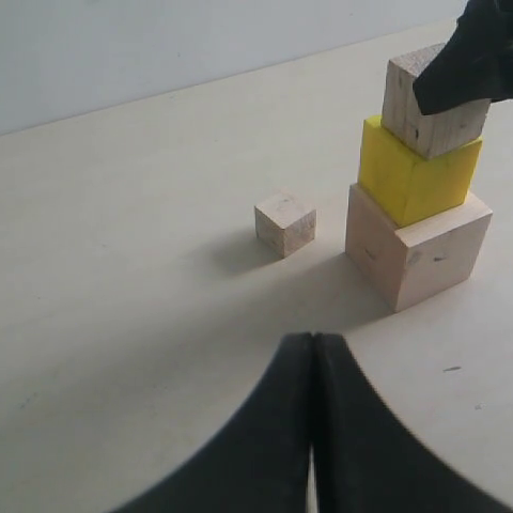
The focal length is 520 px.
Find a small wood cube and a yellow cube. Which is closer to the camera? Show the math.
Small wood cube: at (284, 219), depth ≈ 45.1 cm
Yellow cube: at (413, 187), depth ≈ 35.9 cm
Compare the depths: 35.9 < 45.1
Closer: yellow cube
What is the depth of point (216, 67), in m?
0.687
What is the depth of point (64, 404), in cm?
37.5
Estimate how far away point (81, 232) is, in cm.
49.6
